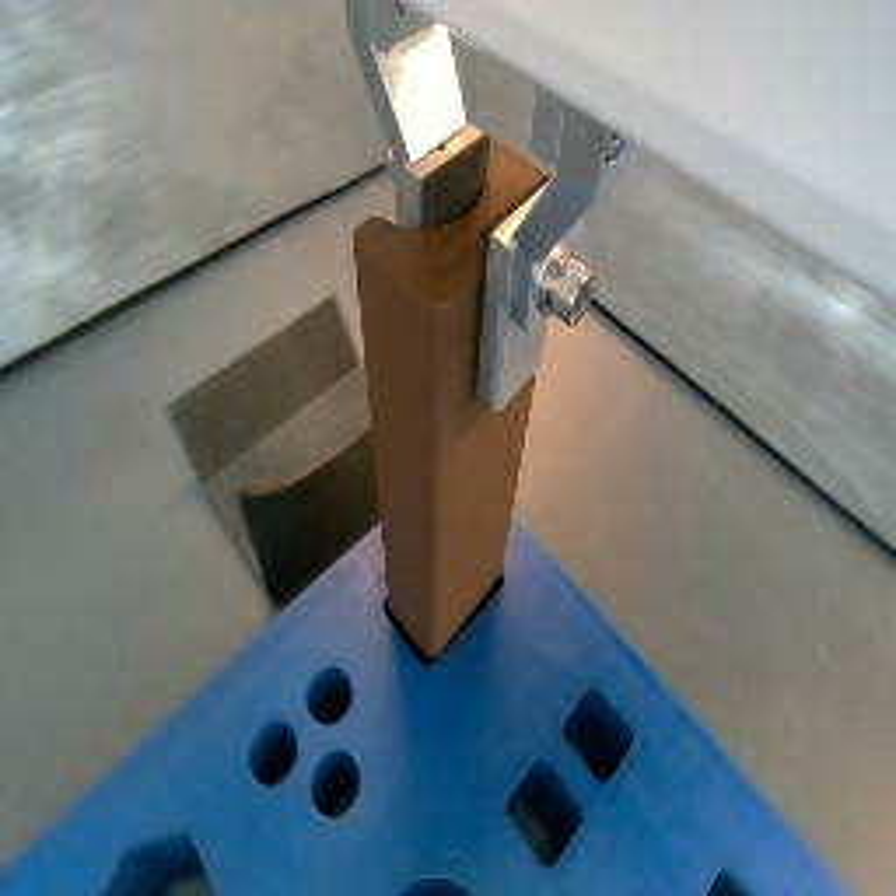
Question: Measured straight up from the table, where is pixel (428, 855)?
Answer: roughly 5 cm

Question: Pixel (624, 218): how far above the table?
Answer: roughly 4 cm

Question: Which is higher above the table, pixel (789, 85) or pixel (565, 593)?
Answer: pixel (789, 85)

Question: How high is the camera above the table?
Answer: roughly 27 cm

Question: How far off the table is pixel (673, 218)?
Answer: roughly 5 cm

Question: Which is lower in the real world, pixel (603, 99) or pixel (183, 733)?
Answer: pixel (183, 733)

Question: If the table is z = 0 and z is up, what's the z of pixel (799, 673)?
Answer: roughly 0 cm

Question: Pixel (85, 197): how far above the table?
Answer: roughly 5 cm

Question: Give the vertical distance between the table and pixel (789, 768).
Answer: roughly 0 cm

